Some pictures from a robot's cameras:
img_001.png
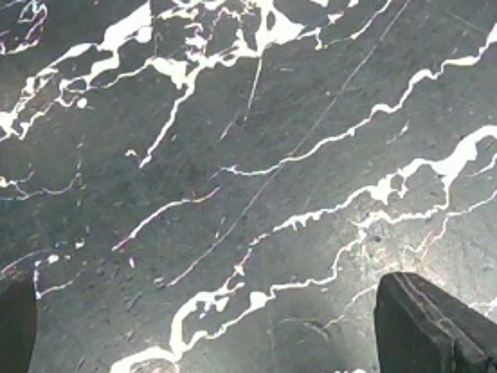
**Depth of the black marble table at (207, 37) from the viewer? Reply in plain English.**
The camera is separated from the black marble table at (207, 37) by 328 mm.

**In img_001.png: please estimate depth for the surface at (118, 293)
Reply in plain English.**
From the lens, the surface at (118, 293) is about 304 mm away.

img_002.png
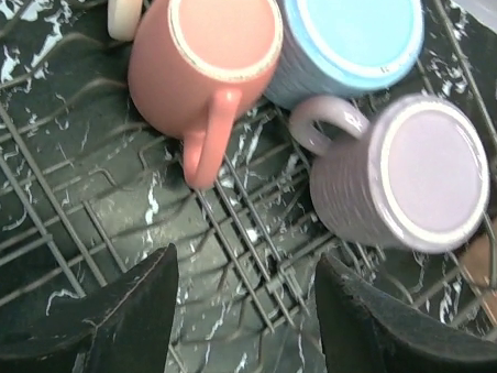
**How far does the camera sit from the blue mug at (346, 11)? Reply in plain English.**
Looking through the camera, the blue mug at (346, 11) is about 259 mm away.

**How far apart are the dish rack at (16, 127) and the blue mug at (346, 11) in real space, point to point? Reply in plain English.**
Going straight from the dish rack at (16, 127) to the blue mug at (346, 11) covers 214 mm.

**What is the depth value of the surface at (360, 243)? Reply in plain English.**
Looking through the camera, the surface at (360, 243) is about 328 mm away.

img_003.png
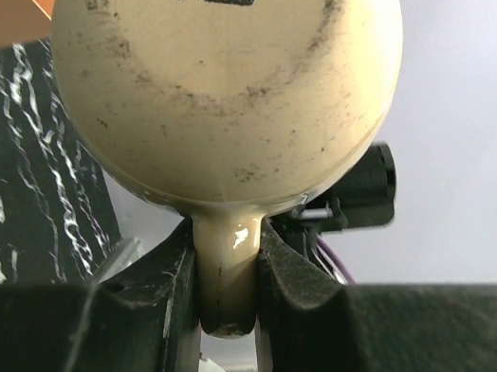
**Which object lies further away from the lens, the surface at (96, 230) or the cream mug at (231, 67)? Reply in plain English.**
Ranking the surface at (96, 230) and the cream mug at (231, 67) by depth, the farther comes out as the surface at (96, 230).

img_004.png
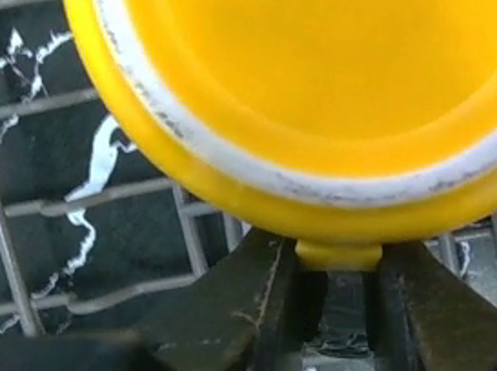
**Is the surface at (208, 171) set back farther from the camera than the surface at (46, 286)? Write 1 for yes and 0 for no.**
0

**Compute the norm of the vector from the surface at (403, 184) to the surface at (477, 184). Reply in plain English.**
As the crow flies, the surface at (403, 184) to the surface at (477, 184) is 11 mm.

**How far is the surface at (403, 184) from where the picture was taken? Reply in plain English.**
In camera coordinates, the surface at (403, 184) has a depth of 100 mm.

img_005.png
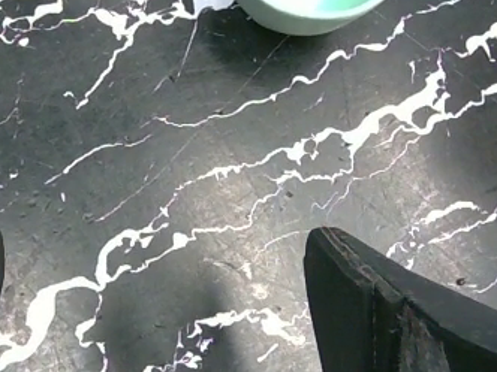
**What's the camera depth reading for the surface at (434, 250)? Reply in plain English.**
The surface at (434, 250) is at a depth of 284 mm.

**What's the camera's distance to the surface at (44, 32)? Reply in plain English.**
In camera coordinates, the surface at (44, 32) has a depth of 278 mm.

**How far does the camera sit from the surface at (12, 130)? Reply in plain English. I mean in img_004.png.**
Looking through the camera, the surface at (12, 130) is about 225 mm away.

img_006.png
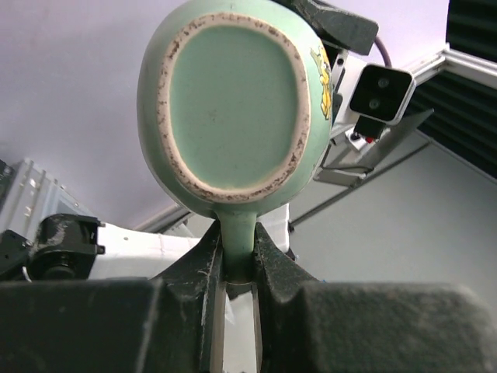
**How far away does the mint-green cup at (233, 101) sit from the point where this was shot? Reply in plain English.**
Judging by eye, the mint-green cup at (233, 101) is 95 mm from the camera.

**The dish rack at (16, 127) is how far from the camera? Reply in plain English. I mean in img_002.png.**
The distance between the lens and the dish rack at (16, 127) is 271 mm.

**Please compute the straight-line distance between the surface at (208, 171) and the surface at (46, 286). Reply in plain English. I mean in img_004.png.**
Measured point to point, the surface at (208, 171) and the surface at (46, 286) are 145 mm apart.

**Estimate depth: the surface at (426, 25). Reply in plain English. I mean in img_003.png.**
Looking through the camera, the surface at (426, 25) is about 496 mm away.

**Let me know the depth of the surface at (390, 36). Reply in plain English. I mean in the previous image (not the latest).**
Relative to the camera, the surface at (390, 36) sits at a depth of 300 mm.

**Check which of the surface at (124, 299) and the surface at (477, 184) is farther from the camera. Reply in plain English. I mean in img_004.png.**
Comparing the surface at (124, 299) with the surface at (477, 184), the object at greater depth is the surface at (124, 299).

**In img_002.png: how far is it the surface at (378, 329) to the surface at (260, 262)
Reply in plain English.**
Measured point to point, the surface at (378, 329) and the surface at (260, 262) are 240 mm apart.

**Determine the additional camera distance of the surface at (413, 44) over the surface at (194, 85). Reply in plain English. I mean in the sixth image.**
The surface at (413, 44) is farther from the camera than the surface at (194, 85) by 612 mm.

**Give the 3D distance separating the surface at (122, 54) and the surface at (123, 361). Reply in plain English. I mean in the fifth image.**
Between the surface at (122, 54) and the surface at (123, 361), the distance is 143 mm.

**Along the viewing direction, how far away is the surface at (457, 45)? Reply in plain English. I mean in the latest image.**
Looking through the camera, the surface at (457, 45) is about 2174 mm away.

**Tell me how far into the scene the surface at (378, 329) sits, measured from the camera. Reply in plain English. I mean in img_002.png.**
The surface at (378, 329) lies at roughly 81 mm from the camera.

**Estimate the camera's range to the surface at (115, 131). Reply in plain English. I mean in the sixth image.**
Measured from the camera, the surface at (115, 131) is 611 mm away.

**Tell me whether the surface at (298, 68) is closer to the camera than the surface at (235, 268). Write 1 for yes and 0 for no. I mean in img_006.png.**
1

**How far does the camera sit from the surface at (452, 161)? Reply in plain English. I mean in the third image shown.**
Seen from the camera, the surface at (452, 161) lies at a depth of 560 mm.

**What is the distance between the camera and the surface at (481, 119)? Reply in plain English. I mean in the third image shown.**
The surface at (481, 119) appears at a camera distance of 535 mm.

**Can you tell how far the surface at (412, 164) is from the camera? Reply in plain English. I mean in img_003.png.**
Looking through the camera, the surface at (412, 164) is about 566 mm away.

